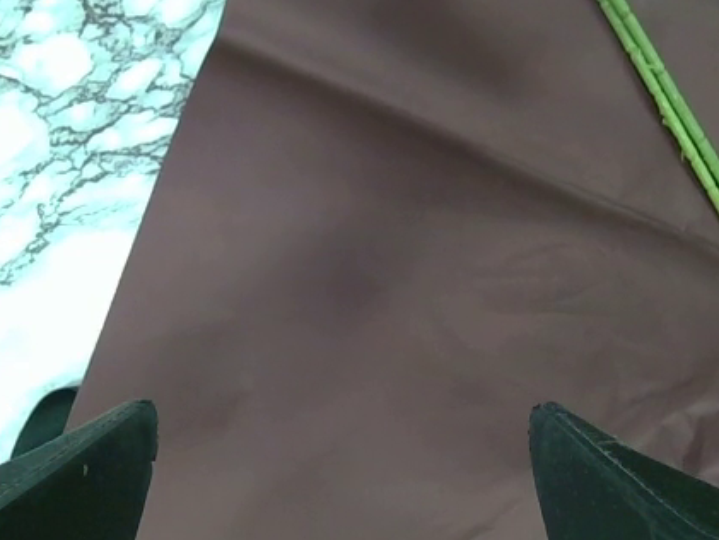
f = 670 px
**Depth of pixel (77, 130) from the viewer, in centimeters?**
29.8 cm

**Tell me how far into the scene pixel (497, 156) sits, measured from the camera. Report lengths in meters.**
0.314 m

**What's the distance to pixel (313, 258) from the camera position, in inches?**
12.1 in

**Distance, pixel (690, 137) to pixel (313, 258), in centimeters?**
18.8 cm

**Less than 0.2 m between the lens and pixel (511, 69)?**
no

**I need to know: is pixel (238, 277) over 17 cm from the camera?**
yes

